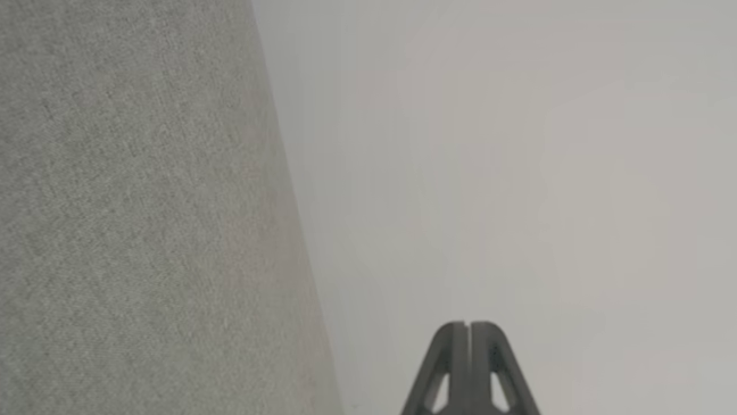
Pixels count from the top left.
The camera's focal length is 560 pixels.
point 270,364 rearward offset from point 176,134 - 3 inches
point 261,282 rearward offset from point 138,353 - 4 inches
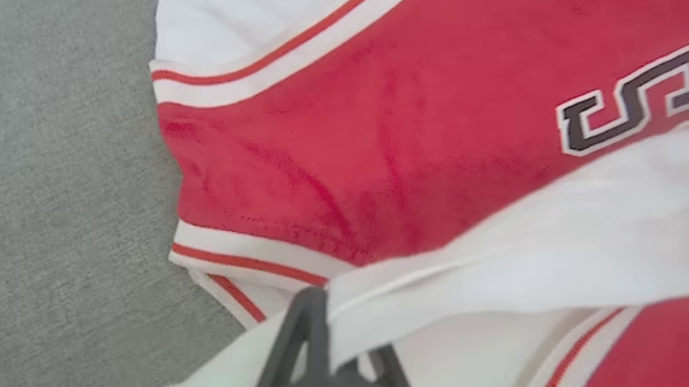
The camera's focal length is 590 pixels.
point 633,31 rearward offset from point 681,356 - 2 inches
